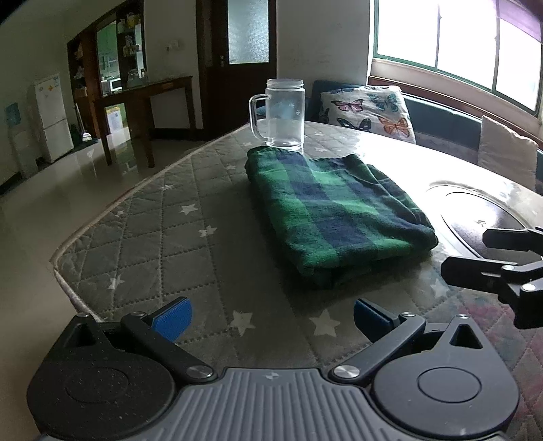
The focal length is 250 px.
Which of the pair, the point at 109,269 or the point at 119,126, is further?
the point at 119,126

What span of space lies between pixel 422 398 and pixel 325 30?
2255mm

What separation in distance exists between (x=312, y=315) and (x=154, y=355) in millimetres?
154

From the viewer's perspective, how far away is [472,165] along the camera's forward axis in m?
0.524

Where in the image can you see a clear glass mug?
(283, 113)

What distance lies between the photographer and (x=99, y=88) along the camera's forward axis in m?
3.102

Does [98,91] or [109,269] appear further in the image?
[98,91]

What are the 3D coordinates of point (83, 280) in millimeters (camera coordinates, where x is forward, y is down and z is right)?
(227, 47, -215)

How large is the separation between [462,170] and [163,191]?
2.168ft

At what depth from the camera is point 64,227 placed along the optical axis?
1547 millimetres

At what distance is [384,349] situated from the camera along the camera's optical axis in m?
0.071

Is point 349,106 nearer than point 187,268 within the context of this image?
No

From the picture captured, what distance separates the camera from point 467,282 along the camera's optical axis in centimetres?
11.7

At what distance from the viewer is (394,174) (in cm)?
42.9

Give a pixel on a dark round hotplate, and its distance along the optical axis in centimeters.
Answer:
[481, 221], 31.5 centimeters

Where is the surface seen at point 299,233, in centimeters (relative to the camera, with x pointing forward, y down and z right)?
(22.4, -0.5, 2.4)

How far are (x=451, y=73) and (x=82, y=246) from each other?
302.1 cm

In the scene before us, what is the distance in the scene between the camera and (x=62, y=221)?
63.60 inches

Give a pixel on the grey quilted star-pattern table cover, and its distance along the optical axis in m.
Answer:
[163,237], 0.283 m

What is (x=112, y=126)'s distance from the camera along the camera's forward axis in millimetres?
3546
